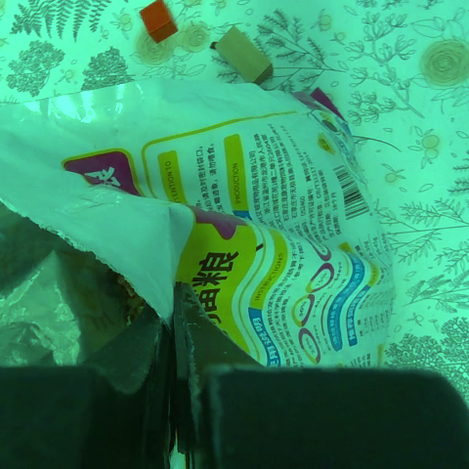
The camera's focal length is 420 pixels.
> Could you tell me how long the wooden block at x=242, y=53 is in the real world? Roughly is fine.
Around 55 mm.
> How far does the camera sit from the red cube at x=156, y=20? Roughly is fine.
Around 393 mm.
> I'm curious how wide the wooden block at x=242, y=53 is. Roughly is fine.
Around 27 mm.
